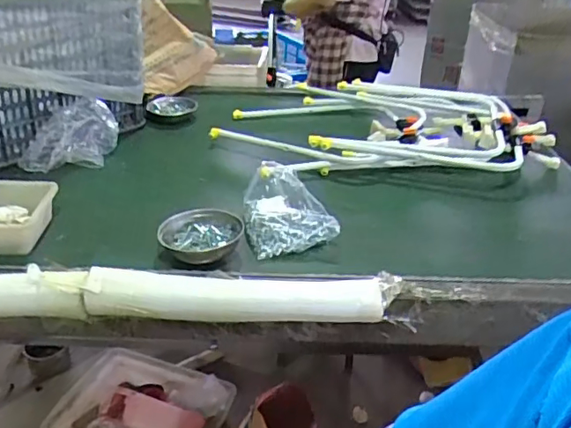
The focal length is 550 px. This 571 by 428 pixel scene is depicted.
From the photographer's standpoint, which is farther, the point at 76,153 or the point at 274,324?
the point at 76,153

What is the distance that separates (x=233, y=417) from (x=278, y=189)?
118.9 cm

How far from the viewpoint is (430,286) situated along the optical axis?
946 millimetres

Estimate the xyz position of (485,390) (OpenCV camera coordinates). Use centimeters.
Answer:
(11.0, 9.7, 29.8)

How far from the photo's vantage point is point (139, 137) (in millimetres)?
1527

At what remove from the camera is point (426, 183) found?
4.416ft

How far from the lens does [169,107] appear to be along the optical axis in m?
1.723

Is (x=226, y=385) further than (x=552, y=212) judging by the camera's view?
Yes

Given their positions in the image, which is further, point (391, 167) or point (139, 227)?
point (391, 167)

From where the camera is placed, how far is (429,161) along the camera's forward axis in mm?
1398

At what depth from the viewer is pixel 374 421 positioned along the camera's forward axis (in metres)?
1.836

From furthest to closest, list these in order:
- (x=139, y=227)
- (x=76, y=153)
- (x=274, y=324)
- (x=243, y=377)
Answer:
(x=243, y=377) → (x=76, y=153) → (x=139, y=227) → (x=274, y=324)

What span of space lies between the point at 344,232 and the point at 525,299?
0.358 metres

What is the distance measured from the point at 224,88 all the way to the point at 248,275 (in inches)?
47.92

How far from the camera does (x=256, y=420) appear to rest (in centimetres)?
137.4

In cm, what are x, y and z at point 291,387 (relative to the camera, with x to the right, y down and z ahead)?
(1.6, 48.9, 153.3)

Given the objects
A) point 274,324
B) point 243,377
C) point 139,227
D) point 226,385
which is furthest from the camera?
point 243,377

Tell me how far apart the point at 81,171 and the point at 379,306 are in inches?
31.37

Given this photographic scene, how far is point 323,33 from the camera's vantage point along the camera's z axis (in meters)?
2.448

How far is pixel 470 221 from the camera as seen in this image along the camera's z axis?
1211mm

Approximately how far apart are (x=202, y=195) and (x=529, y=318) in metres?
0.736

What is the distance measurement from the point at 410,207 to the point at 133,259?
606mm

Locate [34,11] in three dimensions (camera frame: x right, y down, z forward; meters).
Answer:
(-0.519, -0.419, 1.129)
